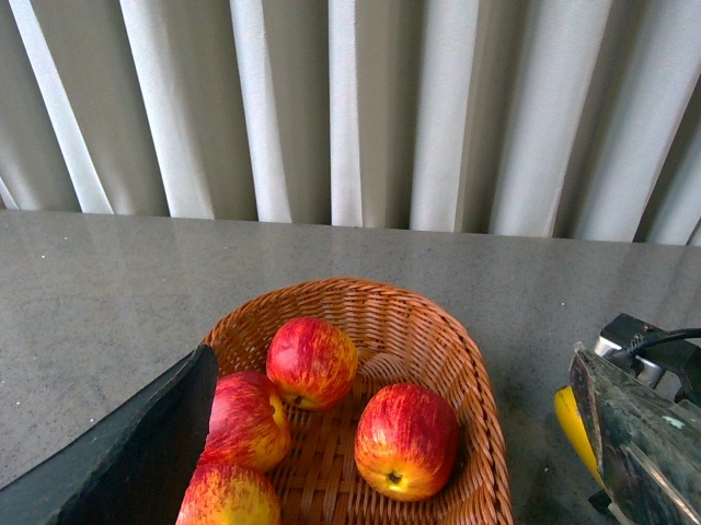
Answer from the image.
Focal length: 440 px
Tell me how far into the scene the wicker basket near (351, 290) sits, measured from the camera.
43.7 cm
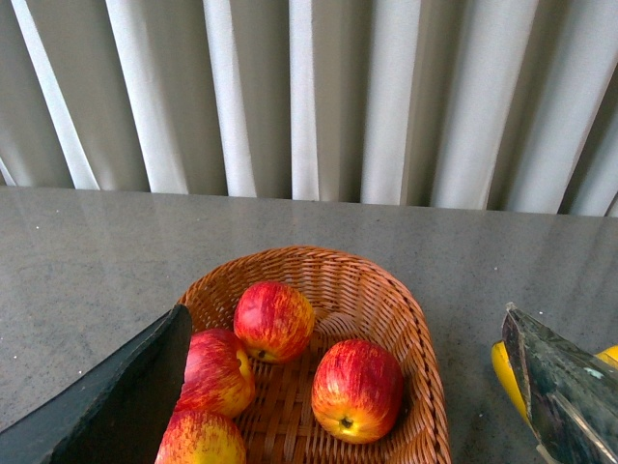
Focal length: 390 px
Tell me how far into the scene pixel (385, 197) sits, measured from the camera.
67.9 cm
